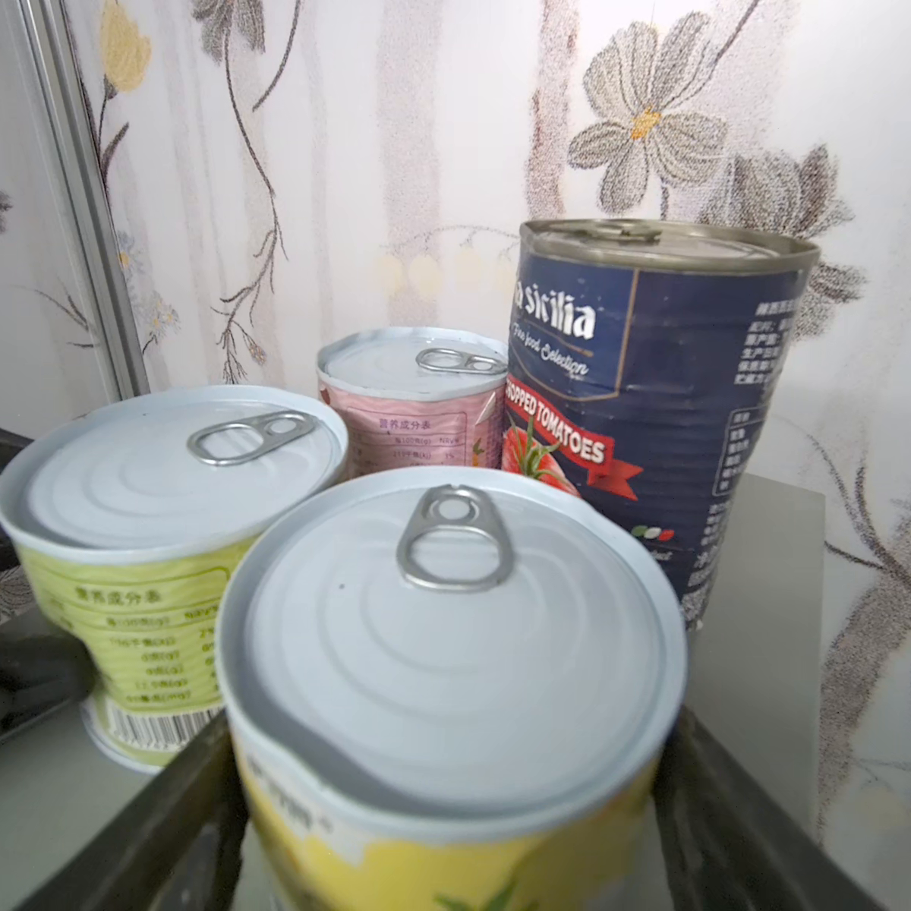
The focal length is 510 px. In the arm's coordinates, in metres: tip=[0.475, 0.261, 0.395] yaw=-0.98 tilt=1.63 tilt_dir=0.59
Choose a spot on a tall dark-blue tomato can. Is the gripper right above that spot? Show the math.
Tall dark-blue tomato can: pixel (648, 377)
Where the gripper would land: (444, 731)
Error right in the picture ≈ 0.047 m
Error up in the picture ≈ 0.048 m
Picture right, in the arm's axes = (cos(yaw), sin(yaw)) = (cos(-0.98), sin(-0.98)) = (0.557, -0.830)
Picture up, in the arm's axes = (-sin(yaw), cos(yaw)) = (0.830, 0.557)
Move = error right × picture right + error up × picture up = 0.047 × (0.557, -0.830) + 0.048 × (0.830, 0.557) = (0.066, -0.012) m
Goal = tip + move = (0.475, 0.261) + (0.066, -0.012) = (0.541, 0.249) m
Length of the move = √(0.066² + (-0.012)²) = 0.067 m
Lined up (within 0.02 m)? 0.067 ≥ 0.02, so no
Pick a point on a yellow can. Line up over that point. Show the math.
Yellow can: pixel (452, 654)
Where the gripper would land: (444, 731)
Error right in the picture ≈ 0.001 m
Error up in the picture ≈ -0.007 m (as if seen from straight overhead; perspective puts the point's pixel above the landing spot)
Picture right, in the arm's axes = (cos(yaw), sin(yaw)) = (cos(-0.98), sin(-0.98)) = (0.557, -0.830)
Picture up, in the arm's axes = (-sin(yaw), cos(yaw)) = (0.830, 0.557)
Move = error right × picture right + error up × picture up = 0.001 × (0.557, -0.830) + (-0.007) × (0.830, 0.557) = (-0.005, -0.005) m
Goal = tip + move = (0.475, 0.261) + (-0.005, -0.005) = (0.470, 0.256) m
Length of the move = √((-0.005)² + (-0.005)²) = 0.007 m
Lined up already (within 0.02 m)? 0.007 < 0.02, so yes
